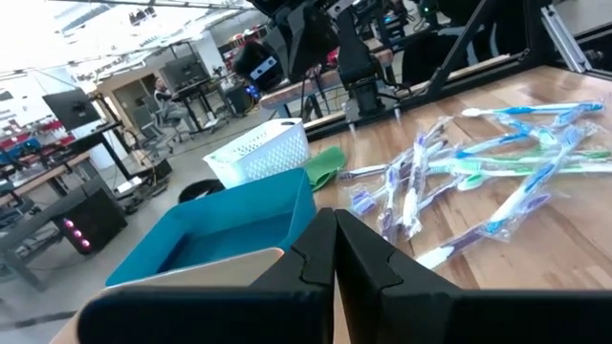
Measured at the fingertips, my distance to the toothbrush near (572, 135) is 39.0 centimetres.
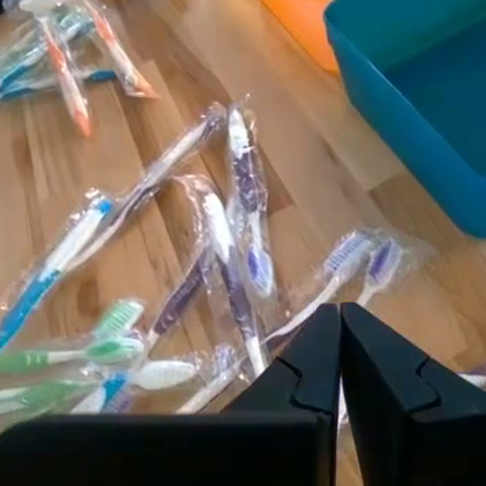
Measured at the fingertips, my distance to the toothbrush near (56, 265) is 24.9 centimetres.
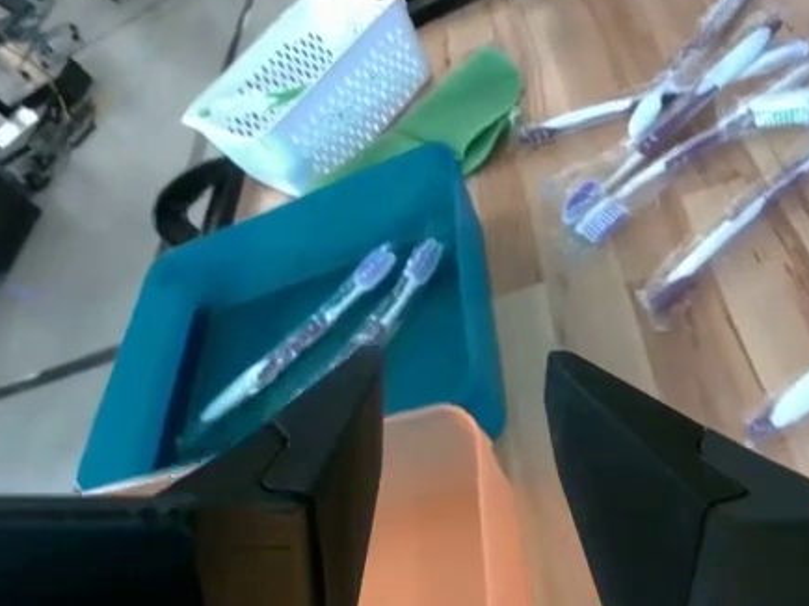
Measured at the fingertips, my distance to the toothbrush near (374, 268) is 31.1 centimetres.
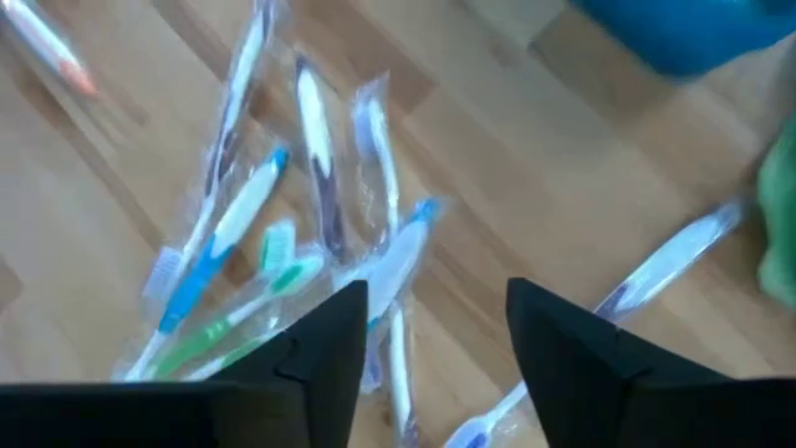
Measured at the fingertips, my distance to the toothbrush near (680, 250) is 13.0 centimetres.
